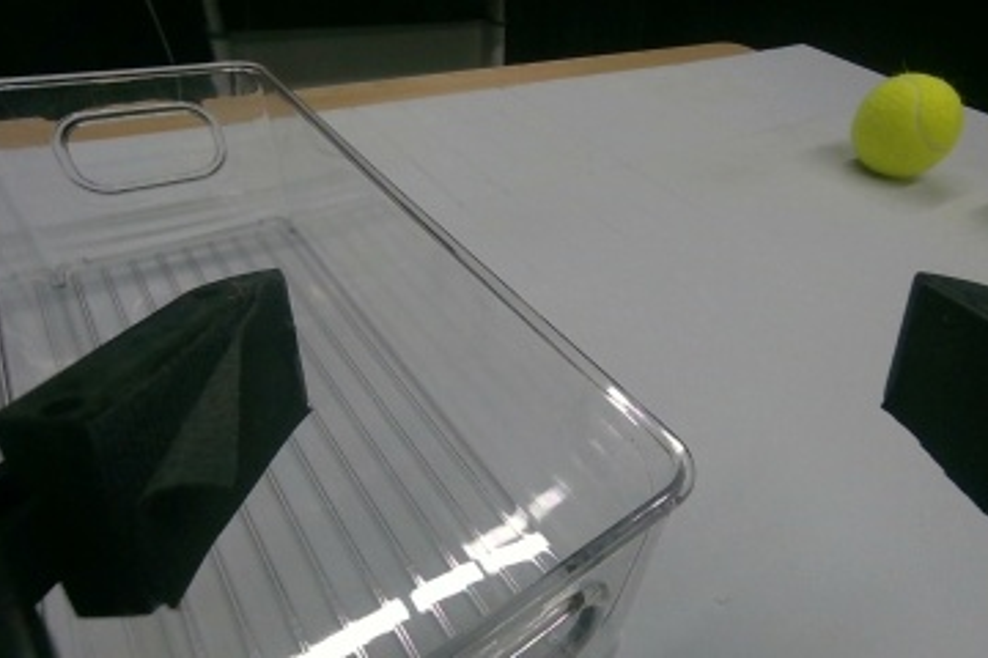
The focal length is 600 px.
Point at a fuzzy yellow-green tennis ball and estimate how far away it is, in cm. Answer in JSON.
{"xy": [909, 116], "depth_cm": 37.5}
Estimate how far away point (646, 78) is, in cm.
53.3
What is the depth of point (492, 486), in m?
0.19
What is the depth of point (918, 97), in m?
0.37
